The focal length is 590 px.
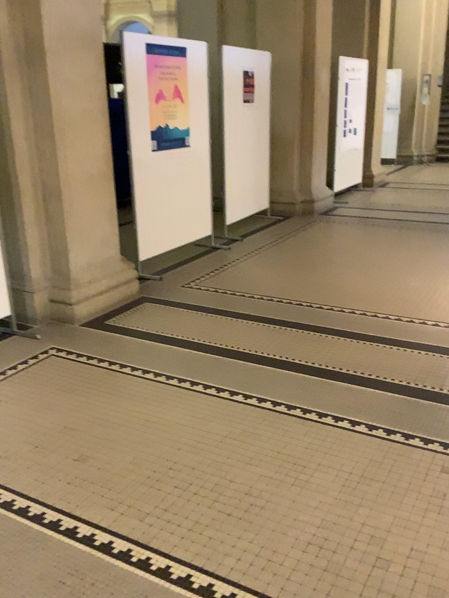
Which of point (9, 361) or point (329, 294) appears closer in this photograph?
point (9, 361)

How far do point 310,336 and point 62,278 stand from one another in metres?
1.74

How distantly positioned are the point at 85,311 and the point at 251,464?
6.87 ft

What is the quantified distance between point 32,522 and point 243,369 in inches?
58.6

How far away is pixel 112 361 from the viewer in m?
3.47

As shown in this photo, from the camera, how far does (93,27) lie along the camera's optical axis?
12.8ft

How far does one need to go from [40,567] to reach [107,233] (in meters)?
2.74

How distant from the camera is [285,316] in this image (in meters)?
4.08

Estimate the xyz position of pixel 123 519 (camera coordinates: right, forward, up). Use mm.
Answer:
(-365, 2151, -801)

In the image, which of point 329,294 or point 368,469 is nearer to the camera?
point 368,469

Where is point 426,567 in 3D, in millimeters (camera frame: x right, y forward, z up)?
(646, 1892, -855)

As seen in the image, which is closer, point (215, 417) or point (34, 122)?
point (215, 417)

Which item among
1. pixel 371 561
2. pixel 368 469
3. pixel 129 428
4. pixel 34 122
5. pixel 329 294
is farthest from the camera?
pixel 329 294

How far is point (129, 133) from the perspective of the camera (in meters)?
4.81

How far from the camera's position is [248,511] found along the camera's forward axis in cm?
217

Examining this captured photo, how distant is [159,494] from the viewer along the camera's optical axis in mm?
2280

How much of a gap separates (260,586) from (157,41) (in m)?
4.32

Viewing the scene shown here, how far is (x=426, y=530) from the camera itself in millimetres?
2047

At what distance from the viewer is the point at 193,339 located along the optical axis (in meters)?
3.78

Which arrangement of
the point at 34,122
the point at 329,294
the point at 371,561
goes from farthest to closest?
the point at 329,294, the point at 34,122, the point at 371,561

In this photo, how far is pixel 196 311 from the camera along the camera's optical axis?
14.0 ft

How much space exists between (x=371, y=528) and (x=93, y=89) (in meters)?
3.25

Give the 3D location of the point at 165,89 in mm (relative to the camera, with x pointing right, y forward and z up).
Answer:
(-496, 4959, 1769)
